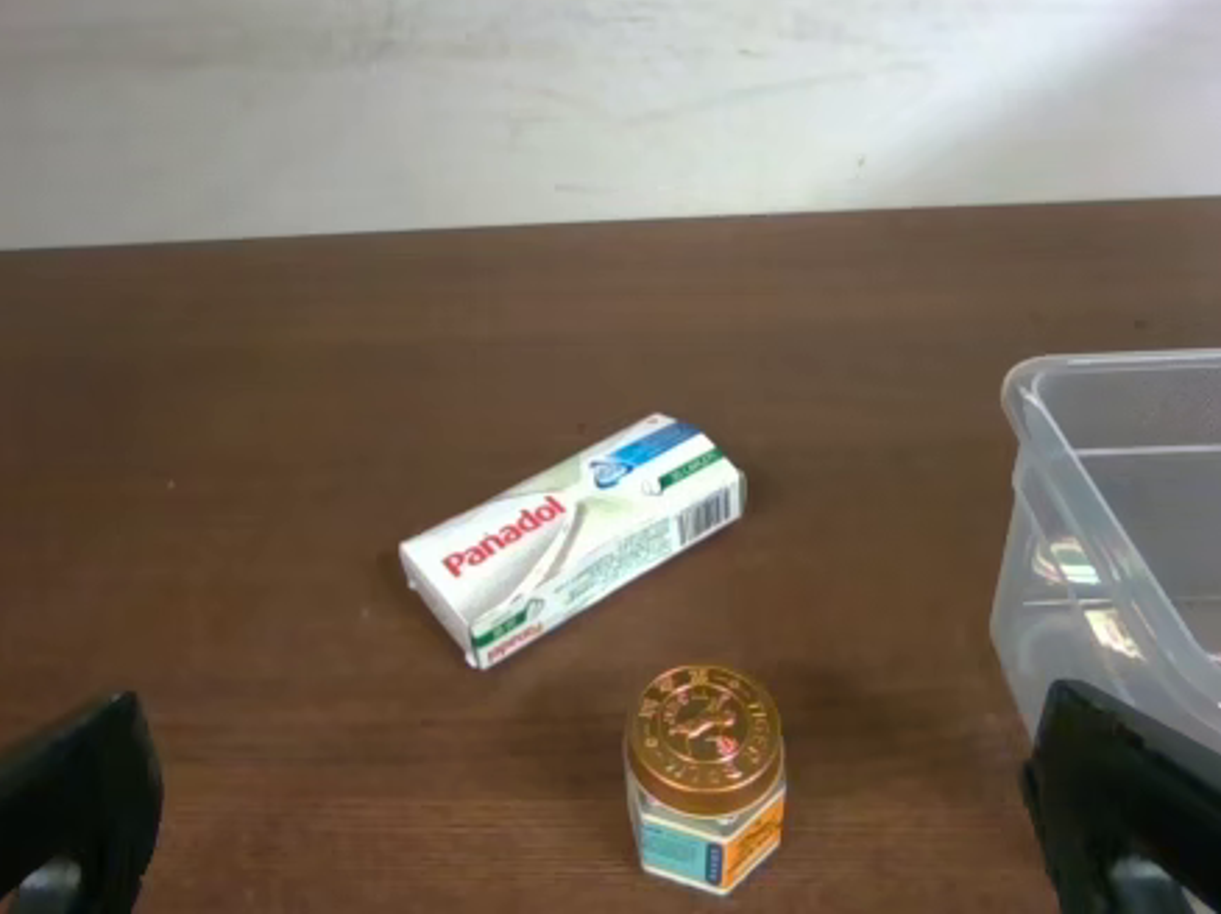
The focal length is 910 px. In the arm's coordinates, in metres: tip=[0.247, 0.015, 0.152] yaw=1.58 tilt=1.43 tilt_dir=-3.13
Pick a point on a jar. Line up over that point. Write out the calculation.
Jar: pixel (701, 734)
Where the gripper would land: below the image
Error right in the image ≈ 0.019 m
Error up in the image ≈ 0.081 m
Image right, in the arm's axes = (cos(yaw), sin(yaw)) = (cos(1.58), sin(1.58)) = (-0.009, 1.000)
Image up, in the arm's axes = (-sin(yaw), cos(yaw)) = (-1.000, -0.009)
Move = error right × image right + error up × image up = 0.019 × (-0.009, 1.000) + 0.081 × (-1.000, -0.009) = (-0.081, 0.018) m
Goal = tip + move = (0.247, 0.015) + (-0.081, 0.018) = (0.166, 0.033) m
Distance to move = √((-0.081)² + 0.018²) = 0.083 m
Lined up already (within 0.02 m)? 0.083 ≥ 0.02, so no
